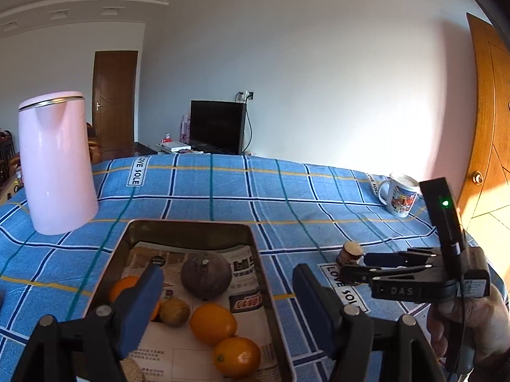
> In a pixel editor, which arrow, right or left, would you hold to drag a marker placed on the cartoon-printed white mug over to the dark purple fruit at pixel [206, 274]?
left
> Would a gripper starting at the right edge of the image have more or less risk of hitting the cartoon-printed white mug than one at the left edge?
more
> First claim: the dark purple fruit at pixel [206, 274] is closer to the camera than the cartoon-printed white mug. Second claim: the cartoon-printed white mug is closer to the camera than the dark purple fruit at pixel [206, 274]. Which should be rejected, the second claim or the first claim?
the second claim
> If the lens is focused on the cartoon-printed white mug, should I tell the photographer to turn the focus farther or nearer to sharpen the dark purple fruit at pixel [206, 274]?
nearer
